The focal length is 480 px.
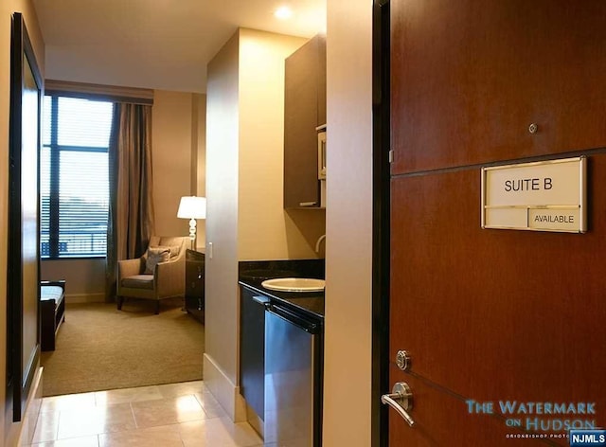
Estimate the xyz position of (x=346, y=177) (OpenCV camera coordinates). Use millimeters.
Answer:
(144, -154, 1615)

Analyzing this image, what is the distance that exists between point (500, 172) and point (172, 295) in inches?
237

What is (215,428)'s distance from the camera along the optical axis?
3.03 metres

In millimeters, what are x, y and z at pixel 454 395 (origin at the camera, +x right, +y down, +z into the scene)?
(319, 363, 1020)

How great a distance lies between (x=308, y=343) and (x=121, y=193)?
5.72 metres

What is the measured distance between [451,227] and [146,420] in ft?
9.22

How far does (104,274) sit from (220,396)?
14.5ft

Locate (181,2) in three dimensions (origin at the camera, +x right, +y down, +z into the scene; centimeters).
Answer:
(-69, -125, 273)

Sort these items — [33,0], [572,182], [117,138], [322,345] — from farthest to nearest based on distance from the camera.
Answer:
1. [117,138]
2. [33,0]
3. [322,345]
4. [572,182]

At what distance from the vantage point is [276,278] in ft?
10.1

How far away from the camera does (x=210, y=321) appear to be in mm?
3762

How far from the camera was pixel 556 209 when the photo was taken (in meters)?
0.79

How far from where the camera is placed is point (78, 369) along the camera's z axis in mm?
4102

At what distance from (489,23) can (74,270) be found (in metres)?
7.20

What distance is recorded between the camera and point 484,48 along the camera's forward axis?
930 millimetres

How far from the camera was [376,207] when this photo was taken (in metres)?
1.42

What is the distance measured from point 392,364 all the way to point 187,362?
3493 millimetres

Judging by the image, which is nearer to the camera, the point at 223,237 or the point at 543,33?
the point at 543,33

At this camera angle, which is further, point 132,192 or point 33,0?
point 132,192

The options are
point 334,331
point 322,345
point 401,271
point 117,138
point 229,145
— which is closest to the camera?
point 401,271

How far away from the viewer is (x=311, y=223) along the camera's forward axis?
337 centimetres

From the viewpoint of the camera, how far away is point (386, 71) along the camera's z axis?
1.37 m
